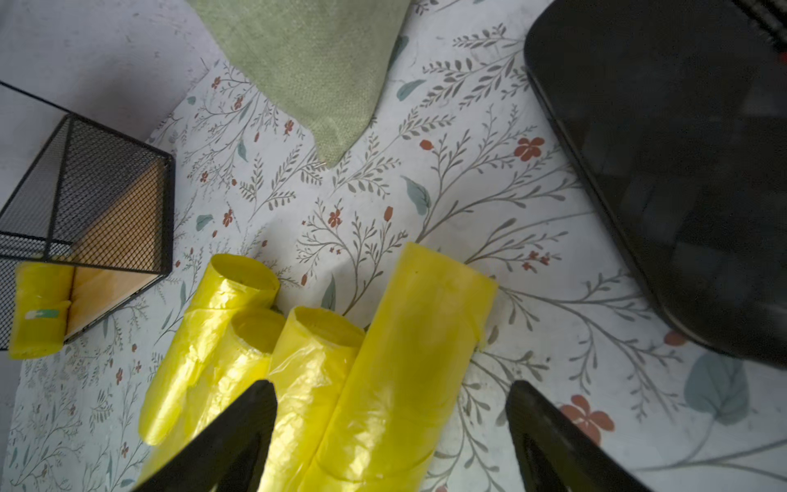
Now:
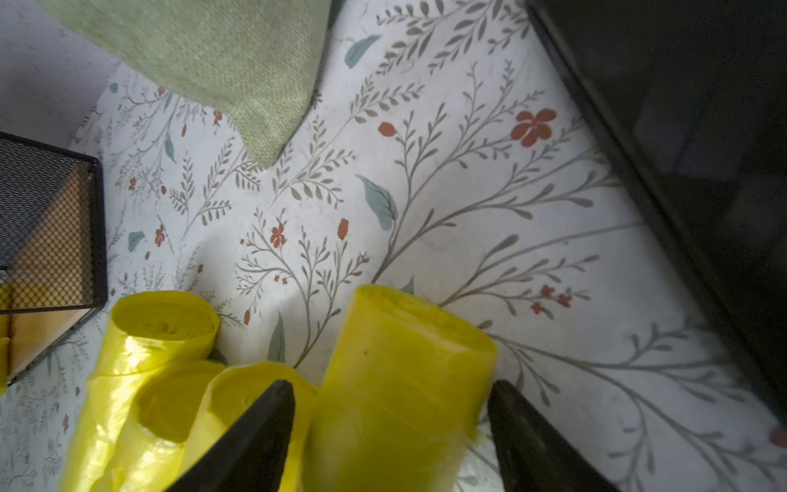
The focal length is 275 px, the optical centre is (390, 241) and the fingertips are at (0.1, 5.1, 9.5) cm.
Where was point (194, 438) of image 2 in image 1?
[283, 342]
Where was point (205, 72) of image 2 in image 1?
[307, 97]
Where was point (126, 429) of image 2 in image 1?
[222, 342]
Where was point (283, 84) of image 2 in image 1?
[354, 109]
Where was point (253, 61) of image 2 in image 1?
[339, 92]
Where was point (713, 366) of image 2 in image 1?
[633, 298]
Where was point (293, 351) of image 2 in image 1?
[342, 304]
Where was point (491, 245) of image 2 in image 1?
[497, 225]
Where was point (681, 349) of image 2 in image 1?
[616, 289]
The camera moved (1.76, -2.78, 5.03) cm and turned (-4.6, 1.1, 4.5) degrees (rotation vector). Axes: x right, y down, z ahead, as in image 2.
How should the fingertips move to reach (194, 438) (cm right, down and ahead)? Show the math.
Match in image 1: (283, 342)
Lens distortion: small
Without the rotation = (283, 342) rotated by (4.6, -1.1, -4.5) degrees = (287, 326)
Shift in y = 326 − 438 = -112 px
Pixels from centre = 326 − 241 = 85 px
Depth = (focal length × move down − pixels from centre × move ahead) ÷ shift = (275 × (-2.78) − 85 × 5.03) ÷ (-112) = (-764.5 − 427.55) ÷ (-112) = -1192.05 ÷ (-112) = 10.6 cm
Right of the camera ≈ -7.6 cm
Down from the camera ≈ 7.1 cm
From the fingertips = (right, down, depth) − fingertips = (-7.6, 7.1, 10.6) − (0.1, 5.1, 9.5) = (-7.7, 2.0, 1.1) cm
Would closing now pinch that exact spot? no
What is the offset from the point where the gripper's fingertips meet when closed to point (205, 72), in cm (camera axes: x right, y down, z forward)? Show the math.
Match in image 1: (307, 97)
Lens distortion: small
Without the rotation = (307, 97) rotated by (4.6, -1.1, -4.5) degrees = (285, 74)
Shift in x = 285 − 205 = 80 px
Pixels from centre = 285 − 390 = -105 px
Depth = (focal length × move right − pixels from centre × move ahead) ÷ shift = (275 × 1.76 − (-105) × 5.03) ÷ 80 = (484 − (-528.15)) ÷ 80 = 1012.15 ÷ 80 = 12.7 cm
Right of the camera ≈ -8.6 cm
Down from the camera ≈ -7.3 cm
From the fingertips = (right, down, depth) − fingertips = (-8.6, -7.3, 12.7) − (0.1, 5.1, 9.5) = (-8.7, -12.4, 3.2) cm
Would closing now pinch that exact spot? no
